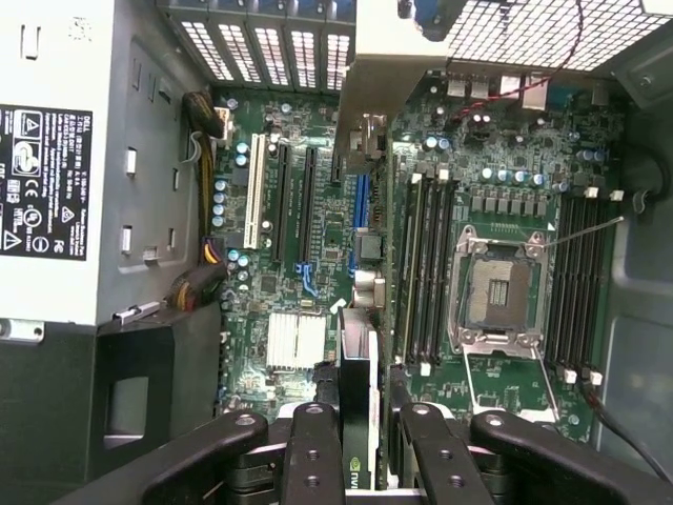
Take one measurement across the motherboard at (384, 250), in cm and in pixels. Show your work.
Real span ≈ 31.7 cm
Opposite edges: (206, 239), (609, 266)
Span in pixels = √((609 - 206)² + (266 - 239)²) = 404 px
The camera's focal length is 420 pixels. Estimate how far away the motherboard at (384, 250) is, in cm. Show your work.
Distance from the camera = focal length · real span / span in pixels = 420 · 31.7 / 404 = 33.0 cm
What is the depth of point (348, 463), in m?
0.118
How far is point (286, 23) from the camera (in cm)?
21.9
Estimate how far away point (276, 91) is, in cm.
31.9
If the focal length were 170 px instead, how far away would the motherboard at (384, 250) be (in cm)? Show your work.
Distance from the camera = focal length · real span / span in pixels = 170 · 31.7 / 404 = 13.3 cm
